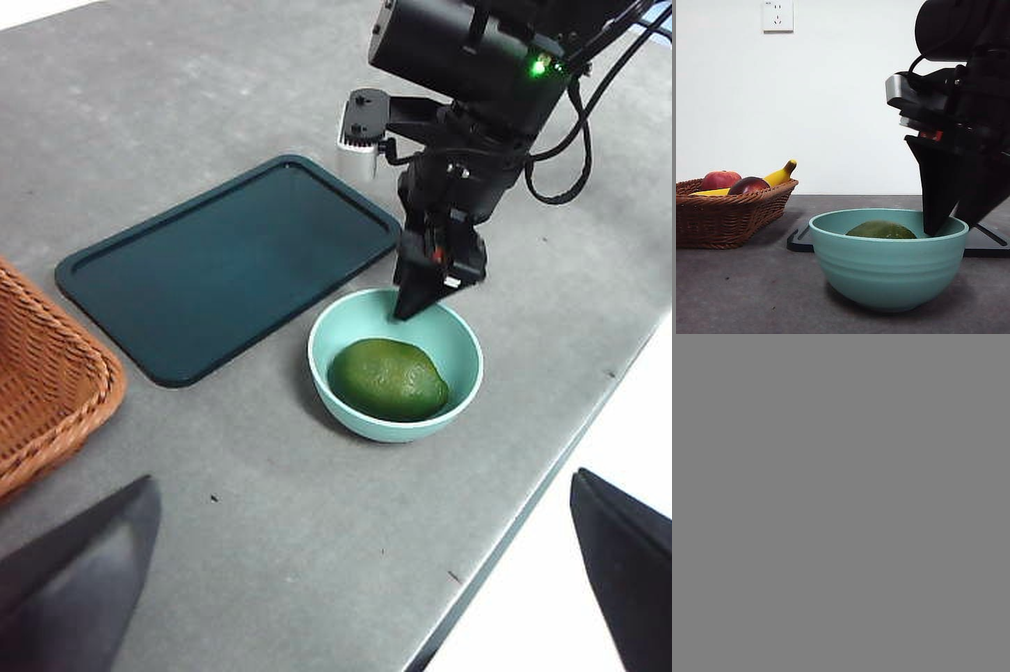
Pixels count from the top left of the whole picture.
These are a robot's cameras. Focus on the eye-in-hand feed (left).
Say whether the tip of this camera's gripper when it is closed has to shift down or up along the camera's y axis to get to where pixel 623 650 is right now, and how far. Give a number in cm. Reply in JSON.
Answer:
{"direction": "down", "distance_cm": 2.1}

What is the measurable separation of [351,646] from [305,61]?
662 millimetres

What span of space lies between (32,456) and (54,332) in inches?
3.57

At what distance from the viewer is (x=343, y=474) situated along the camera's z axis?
43.2 centimetres

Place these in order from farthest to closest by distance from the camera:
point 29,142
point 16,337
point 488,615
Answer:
point 29,142
point 16,337
point 488,615

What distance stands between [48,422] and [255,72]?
0.499 meters

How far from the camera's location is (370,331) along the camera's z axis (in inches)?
18.99

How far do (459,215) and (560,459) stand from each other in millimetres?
190

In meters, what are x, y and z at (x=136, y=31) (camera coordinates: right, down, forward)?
(-0.242, -0.371, 0.792)

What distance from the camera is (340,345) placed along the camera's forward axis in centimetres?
47.4

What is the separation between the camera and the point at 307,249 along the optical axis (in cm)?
56.5

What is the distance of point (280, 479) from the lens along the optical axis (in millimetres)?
427

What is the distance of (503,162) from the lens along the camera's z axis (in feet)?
1.337

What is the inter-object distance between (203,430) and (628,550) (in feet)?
1.235

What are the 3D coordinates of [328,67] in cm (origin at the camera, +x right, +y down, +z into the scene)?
(-0.9, -32.7, 77.8)

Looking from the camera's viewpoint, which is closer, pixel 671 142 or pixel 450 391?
pixel 450 391

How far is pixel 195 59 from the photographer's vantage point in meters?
0.762

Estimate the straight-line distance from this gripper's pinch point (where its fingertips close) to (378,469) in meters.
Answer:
0.321

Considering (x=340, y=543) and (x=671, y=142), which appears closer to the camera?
(x=340, y=543)

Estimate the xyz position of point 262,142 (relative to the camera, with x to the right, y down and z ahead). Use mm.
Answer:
(-76, -202, 669)

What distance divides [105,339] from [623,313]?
432 millimetres

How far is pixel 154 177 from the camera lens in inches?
24.26

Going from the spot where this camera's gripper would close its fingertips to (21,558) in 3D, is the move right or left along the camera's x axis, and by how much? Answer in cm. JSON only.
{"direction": "left", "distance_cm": 5.1}

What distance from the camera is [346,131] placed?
413 mm

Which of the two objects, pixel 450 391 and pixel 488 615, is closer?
pixel 488 615

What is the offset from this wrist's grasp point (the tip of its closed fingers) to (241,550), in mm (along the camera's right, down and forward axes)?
(-65, 102, 271)

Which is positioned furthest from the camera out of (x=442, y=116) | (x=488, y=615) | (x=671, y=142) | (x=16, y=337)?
(x=671, y=142)
